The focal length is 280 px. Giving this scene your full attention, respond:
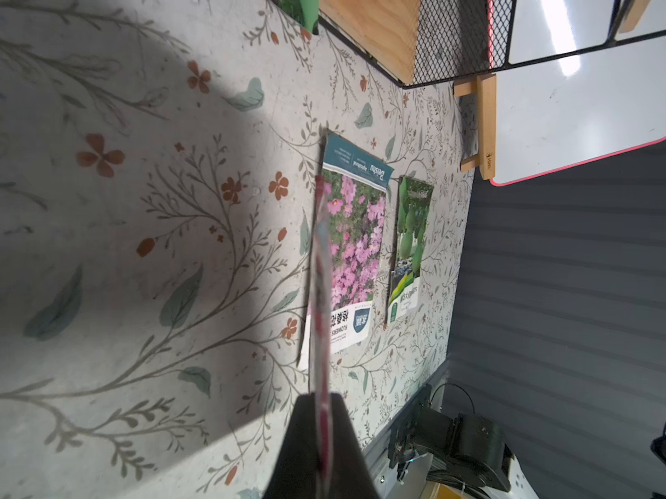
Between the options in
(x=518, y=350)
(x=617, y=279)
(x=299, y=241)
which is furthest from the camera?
(x=518, y=350)

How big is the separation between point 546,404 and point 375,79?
77.9 centimetres

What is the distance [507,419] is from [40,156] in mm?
919

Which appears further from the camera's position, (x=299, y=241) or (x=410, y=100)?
(x=410, y=100)

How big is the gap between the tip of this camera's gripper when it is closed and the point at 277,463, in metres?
0.031

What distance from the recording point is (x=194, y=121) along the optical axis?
12.5 centimetres

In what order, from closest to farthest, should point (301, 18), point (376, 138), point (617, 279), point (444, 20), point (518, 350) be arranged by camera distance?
point (301, 18) < point (376, 138) < point (444, 20) < point (617, 279) < point (518, 350)

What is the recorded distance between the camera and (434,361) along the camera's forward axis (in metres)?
0.616

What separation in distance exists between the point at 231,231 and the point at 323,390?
9.9cm

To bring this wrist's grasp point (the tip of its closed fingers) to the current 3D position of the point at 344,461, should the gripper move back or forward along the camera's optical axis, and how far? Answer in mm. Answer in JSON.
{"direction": "back", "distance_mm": 30}

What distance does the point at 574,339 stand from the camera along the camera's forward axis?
65.6 cm

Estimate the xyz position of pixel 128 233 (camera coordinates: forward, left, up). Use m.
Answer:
(0.109, 0.084, 0.006)

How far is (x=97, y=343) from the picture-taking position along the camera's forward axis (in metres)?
0.105

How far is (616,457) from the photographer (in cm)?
61.5

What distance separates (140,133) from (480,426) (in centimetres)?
55.7

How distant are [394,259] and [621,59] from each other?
42.4 centimetres

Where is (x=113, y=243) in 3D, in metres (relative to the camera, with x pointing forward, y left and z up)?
(0.105, 0.087, 0.002)

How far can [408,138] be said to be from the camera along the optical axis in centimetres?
33.9

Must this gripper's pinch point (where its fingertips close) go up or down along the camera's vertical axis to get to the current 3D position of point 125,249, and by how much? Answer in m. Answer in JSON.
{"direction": "up", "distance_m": 0.050}

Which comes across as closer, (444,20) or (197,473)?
(197,473)

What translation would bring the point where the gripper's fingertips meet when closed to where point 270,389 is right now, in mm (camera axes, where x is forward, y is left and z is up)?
(100, 38, -42)

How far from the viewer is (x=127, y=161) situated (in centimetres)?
10.5

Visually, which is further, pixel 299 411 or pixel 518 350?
pixel 518 350

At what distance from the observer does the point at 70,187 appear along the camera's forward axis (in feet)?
0.302

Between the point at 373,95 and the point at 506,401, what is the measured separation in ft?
2.530

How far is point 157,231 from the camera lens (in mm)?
118

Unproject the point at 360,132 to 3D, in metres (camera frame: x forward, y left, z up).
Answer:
(0.247, -0.023, 0.096)
